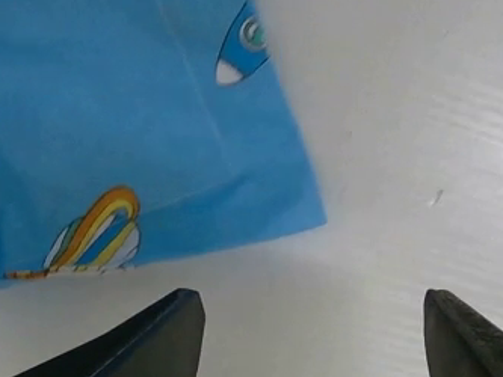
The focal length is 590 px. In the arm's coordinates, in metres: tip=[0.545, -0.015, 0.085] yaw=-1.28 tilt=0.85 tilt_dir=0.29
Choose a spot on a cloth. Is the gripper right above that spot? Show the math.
Cloth: at (64, 100)
Where the gripper would land: (317, 273)
Offset right in the picture ≈ -0.088 m
Offset up in the picture ≈ 0.062 m
Picture right, in the arm's axes = (cos(yaw), sin(yaw)) = (cos(-1.28), sin(-1.28)) = (0.287, -0.958)
Picture up, in the arm's axes = (-sin(yaw), cos(yaw)) = (0.958, 0.287)
Move = offset right × picture right + offset up × picture up = -0.088 × (0.287, -0.958) + 0.062 × (0.958, 0.287) = (0.034, 0.102) m
New position = tip + move = (0.545, -0.015) + (0.034, 0.102) = (0.579, 0.087) m
Distance to move = √(0.034² + 0.102²) = 0.108 m
Lined up (within 0.02 m)? 0.108 ≥ 0.02, so no
